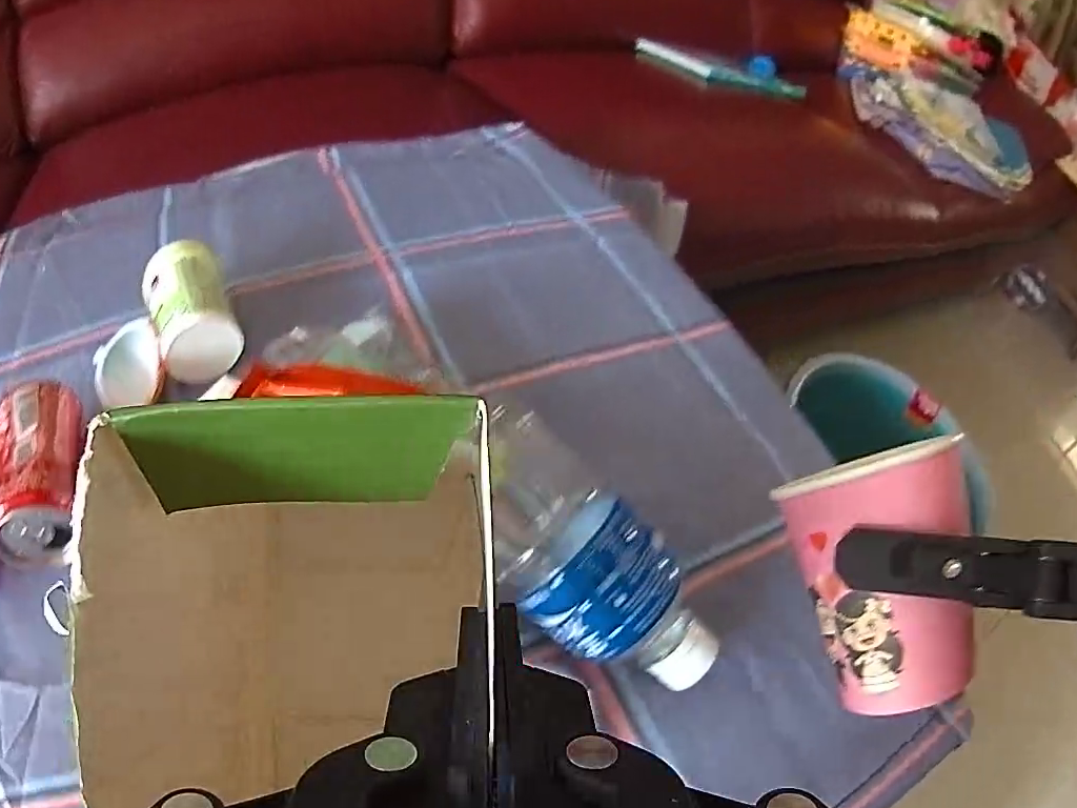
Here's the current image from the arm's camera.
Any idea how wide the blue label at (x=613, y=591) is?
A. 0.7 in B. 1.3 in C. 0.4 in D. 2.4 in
D. 2.4 in
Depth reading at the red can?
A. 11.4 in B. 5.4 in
A. 11.4 in
